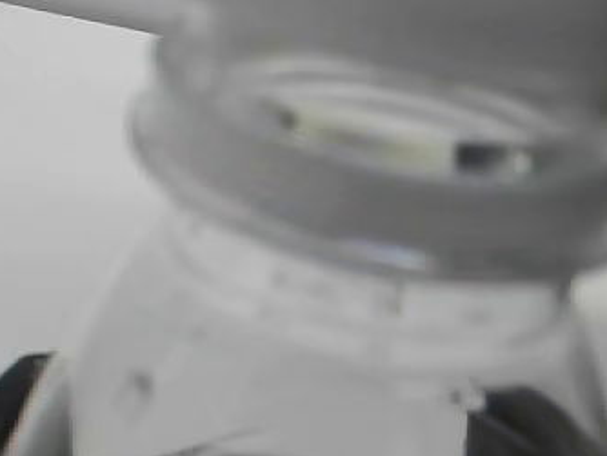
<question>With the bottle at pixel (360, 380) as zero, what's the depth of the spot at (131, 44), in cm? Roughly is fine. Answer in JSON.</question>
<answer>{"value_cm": 28}</answer>
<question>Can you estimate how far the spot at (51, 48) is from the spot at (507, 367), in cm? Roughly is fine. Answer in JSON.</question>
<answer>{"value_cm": 35}</answer>
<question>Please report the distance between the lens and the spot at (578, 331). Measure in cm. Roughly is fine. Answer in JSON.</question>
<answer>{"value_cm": 36}</answer>
